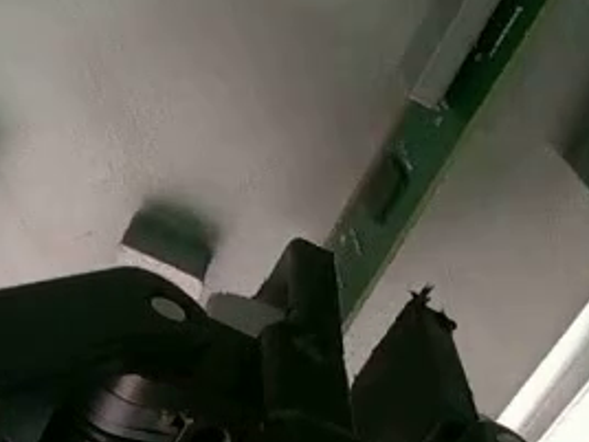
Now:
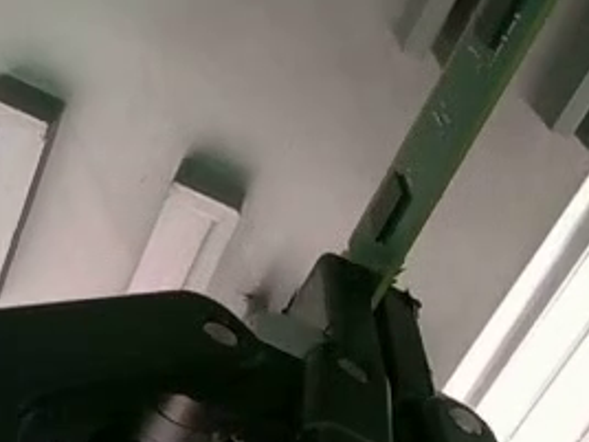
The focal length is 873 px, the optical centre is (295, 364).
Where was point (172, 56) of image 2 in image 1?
[126, 90]
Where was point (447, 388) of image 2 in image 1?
out of view
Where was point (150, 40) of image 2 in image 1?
[99, 70]
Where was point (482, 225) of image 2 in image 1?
[500, 308]
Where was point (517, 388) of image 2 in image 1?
out of view
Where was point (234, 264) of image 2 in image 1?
hidden
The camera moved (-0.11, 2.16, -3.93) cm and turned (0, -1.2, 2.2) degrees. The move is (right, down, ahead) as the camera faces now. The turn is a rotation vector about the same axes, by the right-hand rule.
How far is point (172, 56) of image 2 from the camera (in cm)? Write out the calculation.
Match in image 1: (126, 90)
Lens distortion: small
With the camera's turn undone = (126, 90) rotated by (0, 1.2, -2.2) degrees = (135, 97)
Parallax in y = 97 - 56 = 41 px
Pixels from centre = 97 - 364 = -267 px
Depth = (focal length * move down - pixels from centre * move ahead) / parallax = (873 * 2.16 - (-267) * (-3.93)) / 41 = (1885.68 - 1049.31) / 41 = 836.37 / 41 = 20.4 cm
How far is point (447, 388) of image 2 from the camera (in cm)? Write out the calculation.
Match in image 1: out of view, so can't triangulate
Estimated depth ≈ 25.2 cm
